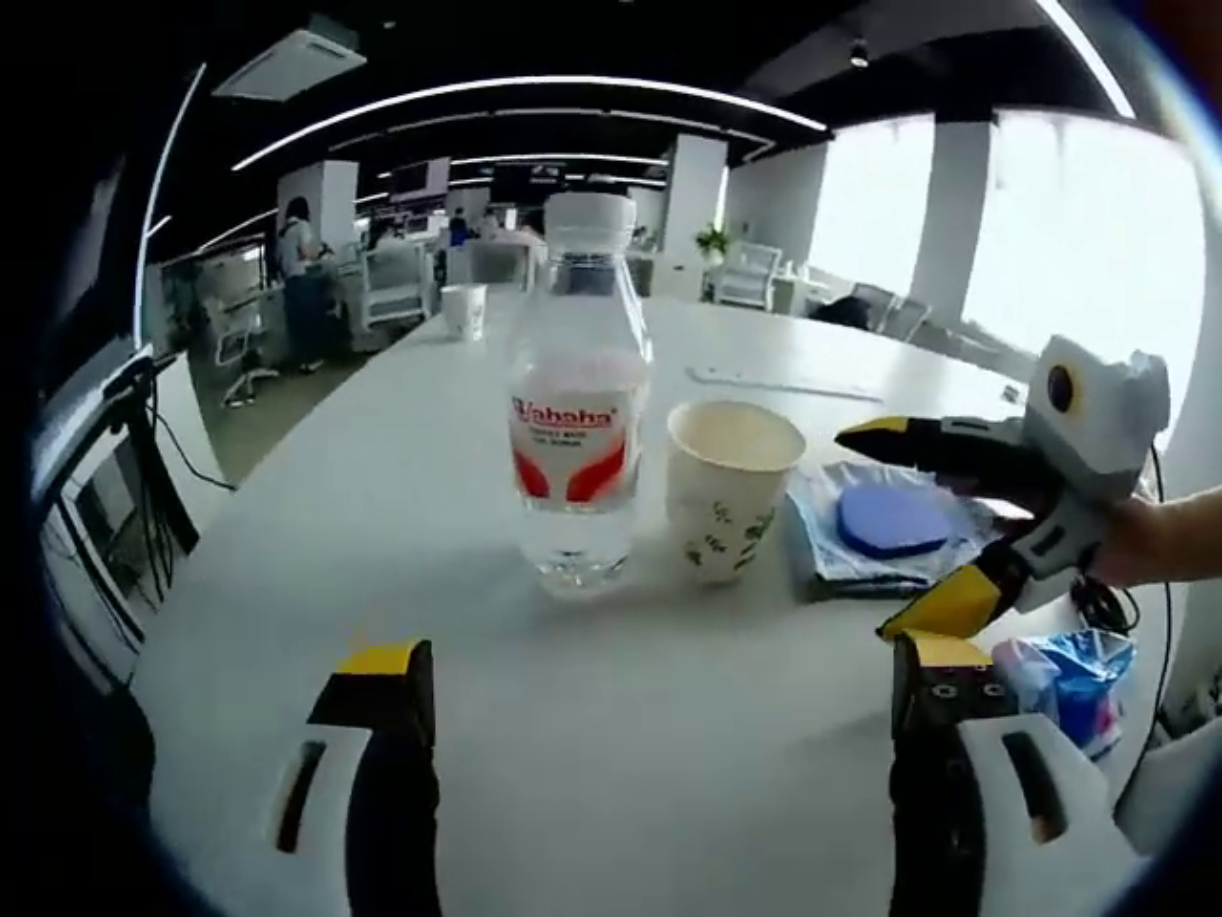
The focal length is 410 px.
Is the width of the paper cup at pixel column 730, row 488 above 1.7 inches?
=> yes
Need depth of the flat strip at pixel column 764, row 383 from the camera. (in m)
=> 0.499
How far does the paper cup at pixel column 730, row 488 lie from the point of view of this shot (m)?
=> 0.169
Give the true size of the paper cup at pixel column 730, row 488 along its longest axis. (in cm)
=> 9.6
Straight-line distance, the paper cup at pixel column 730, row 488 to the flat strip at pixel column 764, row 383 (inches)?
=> 14.6
